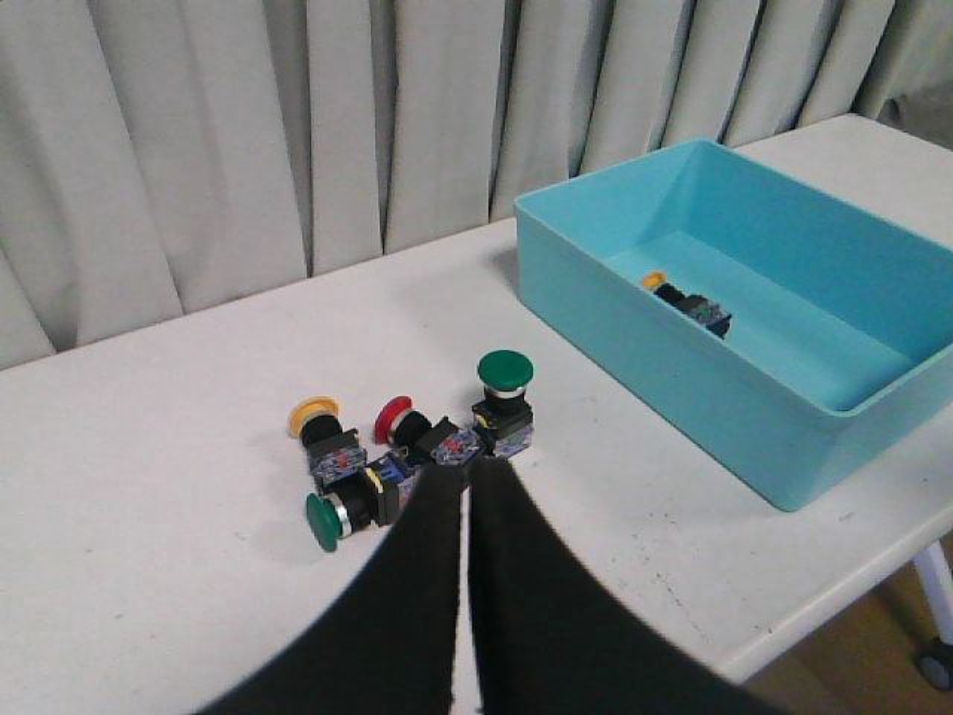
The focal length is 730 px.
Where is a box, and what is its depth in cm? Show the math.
Pixel: (828, 365)
Edge pixels: (602, 172), (918, 423)
Size in the image = sqrt((918 - 602)^2 + (423 - 172)^2) = 404 px
Real size ≈ 31.2 cm
Depth = focal length * real size / size in the image = 730 * 31.2 / 404 = 56.4 cm
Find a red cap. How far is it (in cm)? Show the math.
Pixel: (402, 402)
Edge pixels: (376, 438), (404, 396)
Size in the image = sqrt((404 - 376)^2 + (438 - 396)^2) = 50 px
Real size ≈ 3.5 cm
Depth = focal length * real size / size in the image = 730 * 3.5 / 50 = 51.1 cm
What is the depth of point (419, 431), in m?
0.483
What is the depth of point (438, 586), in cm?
7.9
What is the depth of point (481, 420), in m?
0.484
